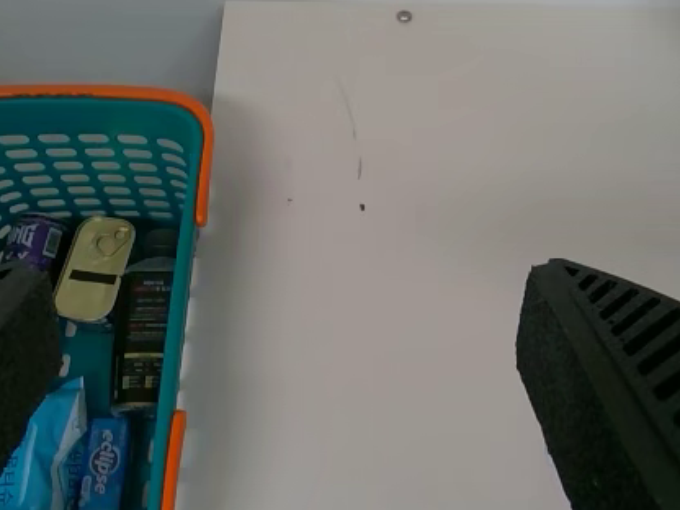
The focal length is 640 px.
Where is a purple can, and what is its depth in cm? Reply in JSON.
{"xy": [33, 241], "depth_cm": 57.8}
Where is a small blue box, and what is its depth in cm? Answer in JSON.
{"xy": [110, 432], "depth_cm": 53.4}
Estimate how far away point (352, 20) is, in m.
0.60
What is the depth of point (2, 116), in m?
0.51
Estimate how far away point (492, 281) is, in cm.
47.8
